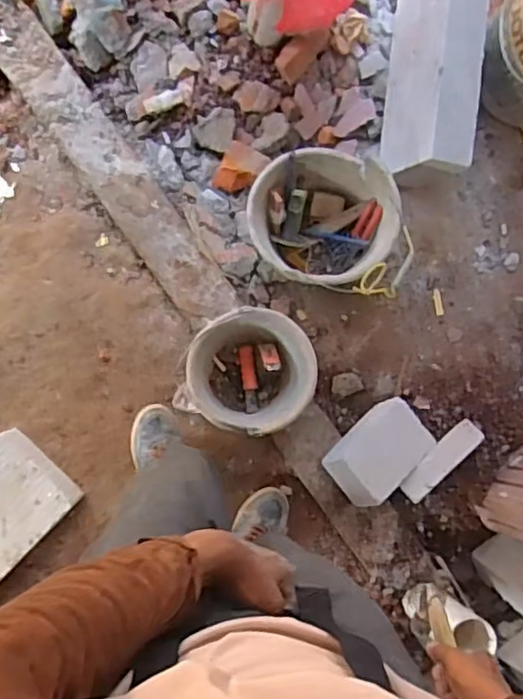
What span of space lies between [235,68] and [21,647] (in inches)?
52.08

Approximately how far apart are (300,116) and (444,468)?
83.1 centimetres

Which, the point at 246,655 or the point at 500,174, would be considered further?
the point at 500,174

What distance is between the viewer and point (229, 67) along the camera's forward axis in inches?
55.16

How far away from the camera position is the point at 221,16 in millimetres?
1393

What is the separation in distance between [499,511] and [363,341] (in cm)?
46.2

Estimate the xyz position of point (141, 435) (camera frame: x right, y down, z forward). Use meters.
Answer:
(-0.243, 0.176, 1.275)

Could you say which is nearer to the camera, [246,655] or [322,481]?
[246,655]

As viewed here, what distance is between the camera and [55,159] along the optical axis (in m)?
1.386

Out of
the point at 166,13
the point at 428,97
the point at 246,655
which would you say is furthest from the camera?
the point at 166,13

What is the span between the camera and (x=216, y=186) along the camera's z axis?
4.631 ft

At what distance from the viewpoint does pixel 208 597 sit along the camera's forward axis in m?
0.520

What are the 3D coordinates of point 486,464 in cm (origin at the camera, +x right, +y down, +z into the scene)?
(50.4, 25.9, 139.7)

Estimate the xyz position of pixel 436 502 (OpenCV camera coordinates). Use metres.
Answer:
(0.387, 0.337, 1.375)

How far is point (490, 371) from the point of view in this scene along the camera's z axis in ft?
4.674

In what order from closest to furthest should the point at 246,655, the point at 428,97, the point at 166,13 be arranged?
1. the point at 246,655
2. the point at 428,97
3. the point at 166,13

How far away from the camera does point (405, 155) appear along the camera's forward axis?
133.9 cm

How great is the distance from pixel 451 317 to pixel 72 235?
872 mm

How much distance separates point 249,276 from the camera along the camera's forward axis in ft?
4.616

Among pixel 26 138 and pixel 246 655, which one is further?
pixel 26 138

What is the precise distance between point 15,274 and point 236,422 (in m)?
0.599

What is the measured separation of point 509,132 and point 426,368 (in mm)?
578

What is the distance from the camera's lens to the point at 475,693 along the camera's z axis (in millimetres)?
612
